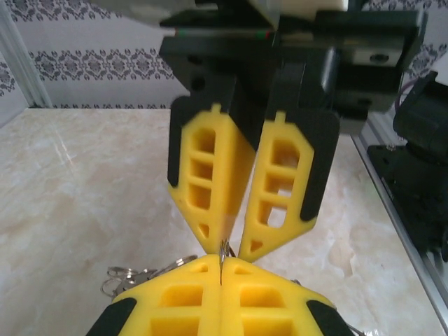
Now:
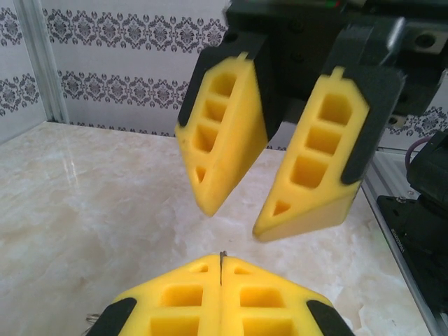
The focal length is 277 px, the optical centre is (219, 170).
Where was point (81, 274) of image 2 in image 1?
[86, 257]
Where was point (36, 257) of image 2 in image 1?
[41, 246]
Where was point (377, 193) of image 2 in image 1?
[368, 143]
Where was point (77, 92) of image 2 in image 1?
[53, 72]
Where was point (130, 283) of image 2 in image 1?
[133, 260]
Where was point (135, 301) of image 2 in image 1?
on the gripper
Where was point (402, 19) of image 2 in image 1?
moved
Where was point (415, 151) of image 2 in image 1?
[404, 94]
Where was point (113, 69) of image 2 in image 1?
[86, 44]
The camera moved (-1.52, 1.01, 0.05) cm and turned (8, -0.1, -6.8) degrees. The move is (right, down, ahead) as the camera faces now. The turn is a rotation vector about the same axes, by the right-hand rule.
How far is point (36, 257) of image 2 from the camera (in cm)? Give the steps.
Same point in image 1: (41, 246)
Lens distortion: small
Without the rotation = (41, 246) rotated by (-8, 0.1, 6.8) degrees = (23, 266)
Shift in x = 23 − 36 = -13 px
Pixels from centre = 23 − 219 = -196 px
Depth = (focal length × move right − pixels from centre × move ahead) / shift = (277 × (-1.52) − (-196) × 0.05) / (-13) = (-421.04 − (-9.8)) / (-13) = -411.24 / (-13) = 31.6 cm
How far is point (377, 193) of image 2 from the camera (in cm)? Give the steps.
Same point in image 1: (368, 143)
Lens distortion: small
Without the rotation = (368, 143) rotated by (-8, 0.1, 6.8) degrees = (369, 200)
Shift in x = 369 − 377 = -8 px, too small to triangulate
Estimated depth ≈ 47.1 cm
